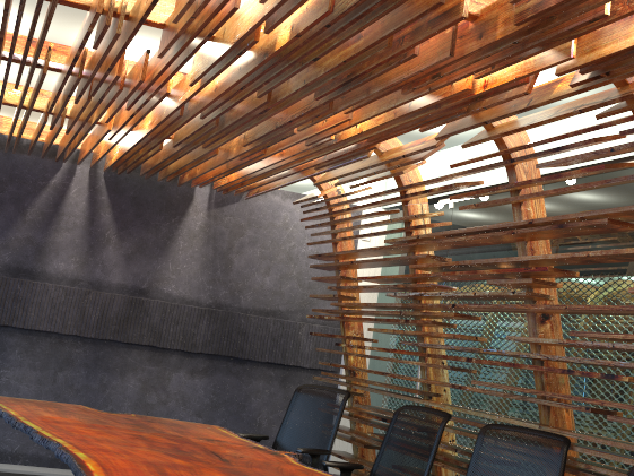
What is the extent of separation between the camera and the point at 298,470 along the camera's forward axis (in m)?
5.86

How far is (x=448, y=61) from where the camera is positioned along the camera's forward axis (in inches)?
189

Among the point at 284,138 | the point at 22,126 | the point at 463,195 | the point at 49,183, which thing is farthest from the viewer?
the point at 49,183

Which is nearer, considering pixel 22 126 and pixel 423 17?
pixel 423 17

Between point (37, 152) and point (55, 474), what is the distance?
3.06 meters

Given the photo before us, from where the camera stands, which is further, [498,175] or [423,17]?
[498,175]

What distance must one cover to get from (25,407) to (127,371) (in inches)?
115

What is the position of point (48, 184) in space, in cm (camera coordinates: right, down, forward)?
(-267, -54, 1003)

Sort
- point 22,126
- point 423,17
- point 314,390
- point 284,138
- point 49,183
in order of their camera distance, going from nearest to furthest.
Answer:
1. point 423,17
2. point 284,138
3. point 314,390
4. point 22,126
5. point 49,183

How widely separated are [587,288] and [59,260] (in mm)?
5269

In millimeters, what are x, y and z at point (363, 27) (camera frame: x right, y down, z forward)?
(209, -952, 4429)

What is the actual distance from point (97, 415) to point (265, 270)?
3522 mm

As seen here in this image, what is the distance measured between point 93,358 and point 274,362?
1833 millimetres

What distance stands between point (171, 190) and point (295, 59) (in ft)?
18.0

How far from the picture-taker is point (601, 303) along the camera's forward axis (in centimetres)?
711

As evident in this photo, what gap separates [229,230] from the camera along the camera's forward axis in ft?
34.8

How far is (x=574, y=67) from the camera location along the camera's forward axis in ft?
15.0

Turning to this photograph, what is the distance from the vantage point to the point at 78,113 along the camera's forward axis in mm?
7350

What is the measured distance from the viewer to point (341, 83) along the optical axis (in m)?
5.45

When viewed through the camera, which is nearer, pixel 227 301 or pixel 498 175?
pixel 498 175

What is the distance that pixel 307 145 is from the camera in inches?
288

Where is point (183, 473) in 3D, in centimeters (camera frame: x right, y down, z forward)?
(-64, 112, 510)

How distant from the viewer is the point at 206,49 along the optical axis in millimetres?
5712
